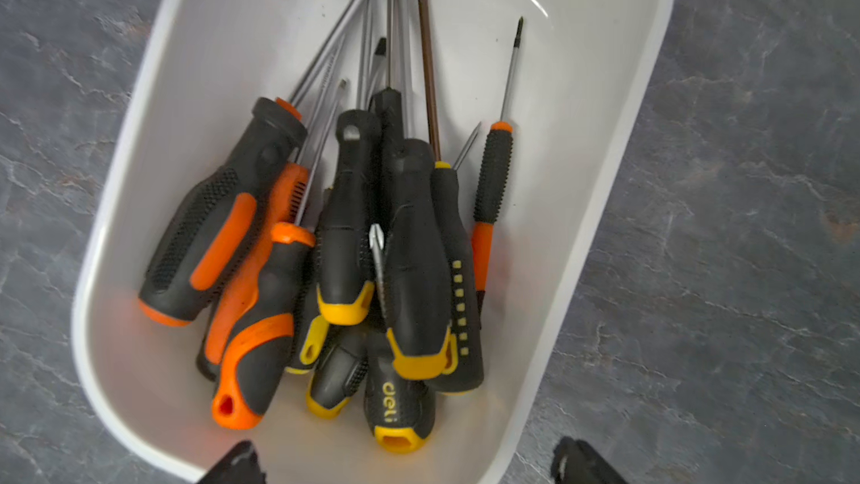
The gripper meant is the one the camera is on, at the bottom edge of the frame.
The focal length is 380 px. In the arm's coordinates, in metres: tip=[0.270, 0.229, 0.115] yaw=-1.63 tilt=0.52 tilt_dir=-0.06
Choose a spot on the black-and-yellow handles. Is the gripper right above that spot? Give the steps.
Black-and-yellow handles: pixel (398, 408)
Going straight down, the gripper lands at: (407, 387)
Error right in the picture ≈ -0.005 m
Error up in the picture ≈ -0.008 m
Picture right, in the arm's axes = (cos(yaw), sin(yaw)) = (cos(-1.63), sin(-1.63)) = (-0.059, -0.998)
Picture up, in the arm's axes = (-sin(yaw), cos(yaw)) = (0.998, -0.059)
Move = error right * picture right + error up * picture up = -0.005 * (-0.059, -0.998) + (-0.008) * (0.998, -0.059) = (-0.008, 0.005) m
Goal = tip + move = (0.270, 0.229) + (-0.008, 0.005) = (0.262, 0.234) m
Length of the move = sqrt((-0.008)^2 + 0.005^2) = 0.009 m
Lined up (within 0.02 m)? 0.009 < 0.02, so yes
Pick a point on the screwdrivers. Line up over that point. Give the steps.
Screwdrivers: pixel (361, 248)
Going straight down, the gripper lands at: (407, 387)
Error right in the picture ≈ -0.020 m
Error up in the picture ≈ 0.055 m
Picture right, in the arm's axes = (cos(yaw), sin(yaw)) = (cos(-1.63), sin(-1.63)) = (-0.059, -0.998)
Picture up, in the arm's axes = (-sin(yaw), cos(yaw)) = (0.998, -0.059)
Move = error right * picture right + error up * picture up = -0.020 * (-0.059, -0.998) + 0.055 * (0.998, -0.059) = (0.056, 0.017) m
Goal = tip + move = (0.270, 0.229) + (0.056, 0.017) = (0.326, 0.246) m
Length of the move = sqrt(0.056^2 + 0.017^2) = 0.059 m
Lined up before the move (within 0.02 m)? 0.059 >= 0.02, so no
